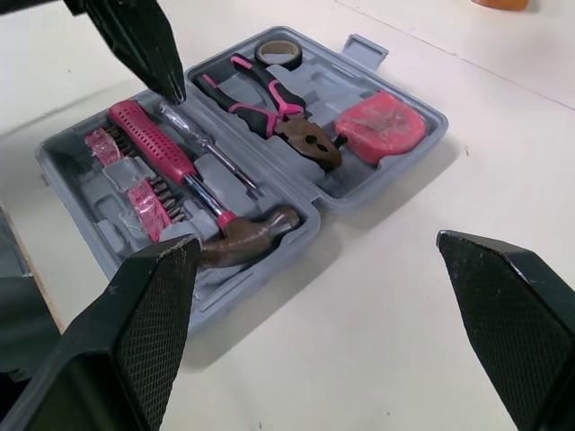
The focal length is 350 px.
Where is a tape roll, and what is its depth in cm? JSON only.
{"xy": [284, 53], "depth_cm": 33.0}
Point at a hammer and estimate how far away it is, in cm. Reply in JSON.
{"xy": [248, 240], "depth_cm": 20.7}
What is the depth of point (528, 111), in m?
0.282
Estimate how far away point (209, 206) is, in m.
0.228
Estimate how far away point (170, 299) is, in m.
0.078
